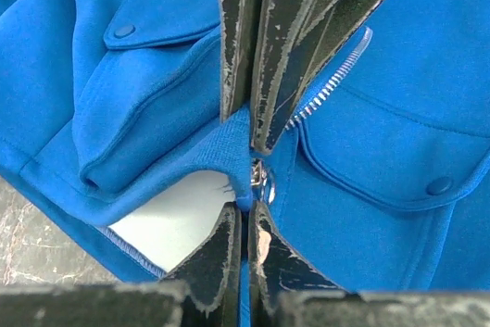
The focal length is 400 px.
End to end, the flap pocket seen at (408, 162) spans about 4.6 inches.
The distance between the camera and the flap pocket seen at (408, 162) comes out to 10.6 inches.
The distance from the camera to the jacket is 9.6 inches.
